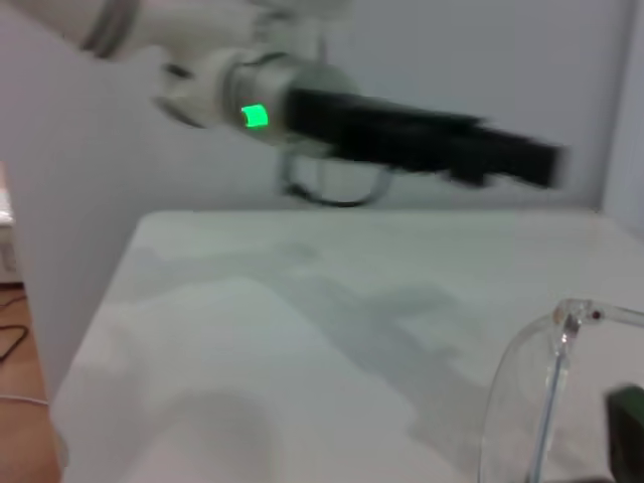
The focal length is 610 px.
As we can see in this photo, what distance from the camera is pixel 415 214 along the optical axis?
76.3 centimetres

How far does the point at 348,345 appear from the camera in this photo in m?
0.476

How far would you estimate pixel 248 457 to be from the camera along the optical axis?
35.5 centimetres

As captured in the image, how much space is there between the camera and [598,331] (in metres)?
0.514

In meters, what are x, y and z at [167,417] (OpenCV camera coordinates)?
(-0.101, 0.109, 0.385)

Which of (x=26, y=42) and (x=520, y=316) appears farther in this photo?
(x=26, y=42)

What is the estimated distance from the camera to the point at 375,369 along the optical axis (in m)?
0.447

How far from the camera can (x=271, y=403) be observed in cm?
40.3

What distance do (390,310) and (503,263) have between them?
169 mm

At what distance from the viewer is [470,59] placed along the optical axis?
74.2 cm

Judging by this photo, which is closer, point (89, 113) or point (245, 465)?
point (245, 465)

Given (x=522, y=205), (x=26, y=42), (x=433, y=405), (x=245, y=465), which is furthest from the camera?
(x=522, y=205)

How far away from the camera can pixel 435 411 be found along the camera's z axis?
406 mm

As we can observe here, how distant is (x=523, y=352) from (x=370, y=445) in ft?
0.561

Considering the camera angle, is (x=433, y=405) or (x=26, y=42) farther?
(x=26, y=42)

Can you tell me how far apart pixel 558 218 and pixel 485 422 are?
427mm

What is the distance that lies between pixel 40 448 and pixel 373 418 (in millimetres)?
1226

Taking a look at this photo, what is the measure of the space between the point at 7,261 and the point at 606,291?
2066mm

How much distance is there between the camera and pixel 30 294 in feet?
2.705

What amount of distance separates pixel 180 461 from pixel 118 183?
491mm

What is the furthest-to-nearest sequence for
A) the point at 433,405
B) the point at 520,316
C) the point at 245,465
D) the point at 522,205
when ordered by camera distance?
the point at 522,205, the point at 520,316, the point at 433,405, the point at 245,465

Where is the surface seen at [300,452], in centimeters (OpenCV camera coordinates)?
(-1.7, 12.4, 36.2)

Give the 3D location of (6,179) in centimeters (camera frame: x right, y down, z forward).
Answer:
(-39.1, -7.7, 74.7)
